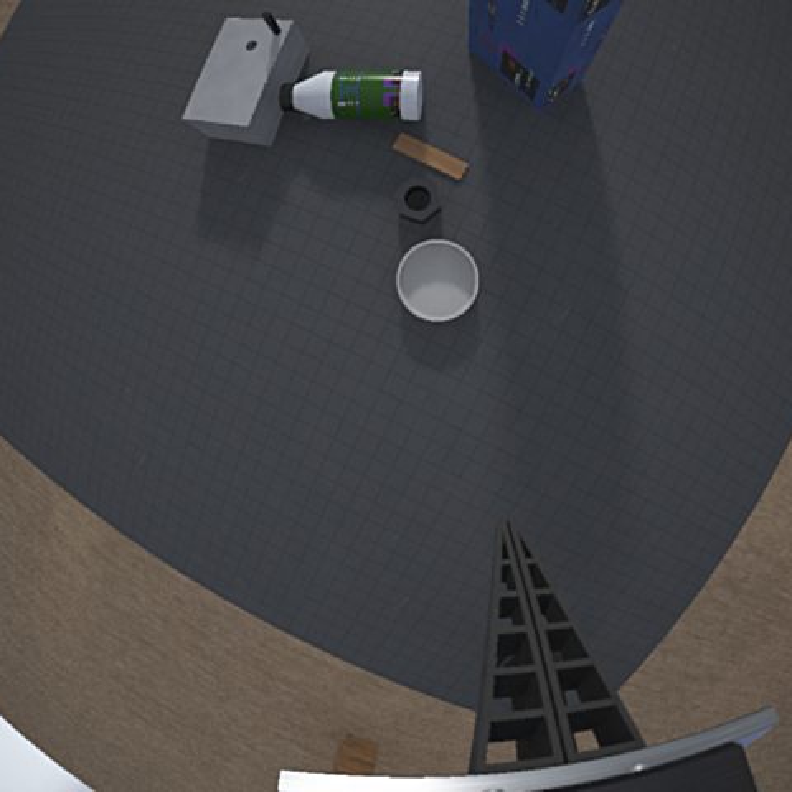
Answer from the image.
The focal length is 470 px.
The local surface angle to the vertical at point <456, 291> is 90°.
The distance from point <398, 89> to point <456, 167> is 9.2 centimeters.
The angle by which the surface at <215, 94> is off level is 0°.
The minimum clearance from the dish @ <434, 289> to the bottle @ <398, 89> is 11.9 centimeters.
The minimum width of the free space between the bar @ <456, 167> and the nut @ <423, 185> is 1.7 centimeters.
